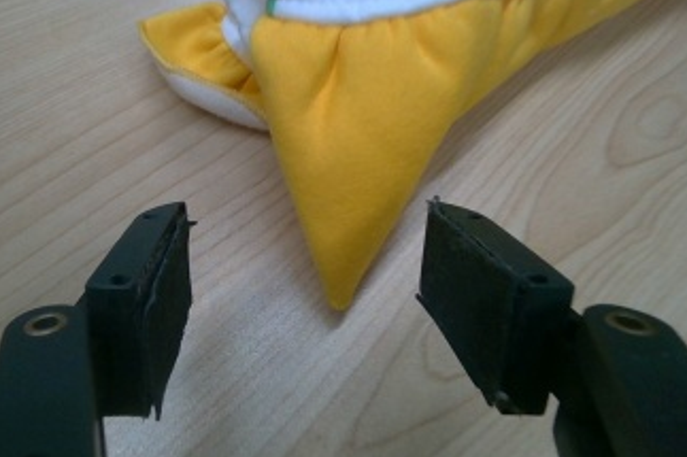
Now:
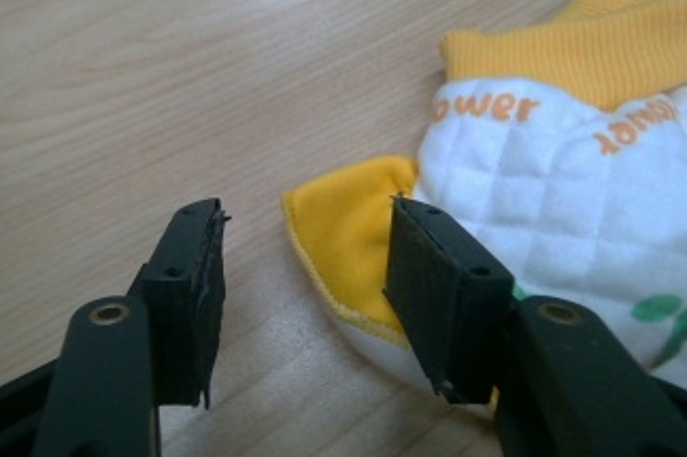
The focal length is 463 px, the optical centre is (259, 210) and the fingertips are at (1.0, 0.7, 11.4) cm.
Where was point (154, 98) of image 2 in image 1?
out of view
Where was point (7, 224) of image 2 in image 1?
out of view
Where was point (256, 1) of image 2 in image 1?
out of view
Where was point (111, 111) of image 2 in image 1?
[28, 1]
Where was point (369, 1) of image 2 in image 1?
out of view
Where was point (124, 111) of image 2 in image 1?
[38, 1]
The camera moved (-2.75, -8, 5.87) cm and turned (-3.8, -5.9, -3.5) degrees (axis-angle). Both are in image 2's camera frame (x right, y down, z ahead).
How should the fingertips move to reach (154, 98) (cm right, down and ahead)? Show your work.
Match in image 1: out of view, so can't triangulate
Depth by eye ≈ 14.6 cm
Right of the camera = (x − centre x) × depth / focal length = (154 − 259) × 14.6 / 463 = -3.3 cm
Down from the camera = (y − centre y) × depth / focal length = (98 − 210) × 14.6 / 463 = -3.5 cm
From the fingertips = (right, down, depth) − fingertips = (-3.3, -3.5, 14.6) − (1.0, 0.7, 11.4) = (-4.3, -4.2, 3.2) cm
If I closed now, would that point be between the fingertips? no
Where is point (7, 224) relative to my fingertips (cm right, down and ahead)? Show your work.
Match in image 1: out of view, so can't triangulate
Depth by eye ≈ 13.2 cm
Right of the camera = (x − centre x) × depth / focal length = (7 − 259) × 13.2 / 463 = -7.2 cm
Down from the camera = (y − centre y) × depth / focal length = (224 − 210) × 13.2 / 463 = 0.4 cm
From the fingertips = (right, down, depth) − fingertips = (-7.2, 0.4, 13.2) − (1.0, 0.7, 11.4) = (-8.2, -0.3, 1.8) cm
If I closed now, would that point be between the fingertips? no
